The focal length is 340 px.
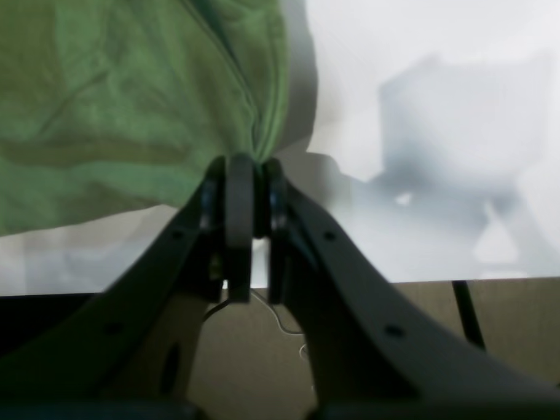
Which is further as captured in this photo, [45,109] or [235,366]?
[235,366]

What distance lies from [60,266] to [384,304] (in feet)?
0.73

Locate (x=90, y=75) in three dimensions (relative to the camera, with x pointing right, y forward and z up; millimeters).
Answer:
(-80, 135, 56)

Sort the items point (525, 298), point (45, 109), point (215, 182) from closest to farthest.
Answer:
point (215, 182), point (45, 109), point (525, 298)

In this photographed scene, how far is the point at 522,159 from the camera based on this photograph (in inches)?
4.60

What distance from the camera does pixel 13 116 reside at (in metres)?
0.15

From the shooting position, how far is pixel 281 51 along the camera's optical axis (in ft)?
0.36

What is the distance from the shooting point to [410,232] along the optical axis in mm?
140

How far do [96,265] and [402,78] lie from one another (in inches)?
7.56

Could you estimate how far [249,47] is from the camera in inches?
4.33

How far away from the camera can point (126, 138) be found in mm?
142

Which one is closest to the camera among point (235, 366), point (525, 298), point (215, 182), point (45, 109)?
point (215, 182)

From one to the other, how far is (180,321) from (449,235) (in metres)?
0.11

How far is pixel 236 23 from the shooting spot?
108 millimetres

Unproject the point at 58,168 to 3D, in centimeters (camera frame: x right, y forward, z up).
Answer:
(-11.0, 15.9, 2.0)

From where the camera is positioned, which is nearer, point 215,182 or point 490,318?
point 215,182

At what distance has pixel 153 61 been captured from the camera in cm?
12.4

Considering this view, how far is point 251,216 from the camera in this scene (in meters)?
0.09

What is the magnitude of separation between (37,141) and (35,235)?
0.07 metres

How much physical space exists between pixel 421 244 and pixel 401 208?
1.9 cm

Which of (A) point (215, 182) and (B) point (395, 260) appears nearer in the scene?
(A) point (215, 182)

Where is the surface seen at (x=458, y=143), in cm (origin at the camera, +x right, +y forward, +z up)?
(6.0, 11.9, 2.2)

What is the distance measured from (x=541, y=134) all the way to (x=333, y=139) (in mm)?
64
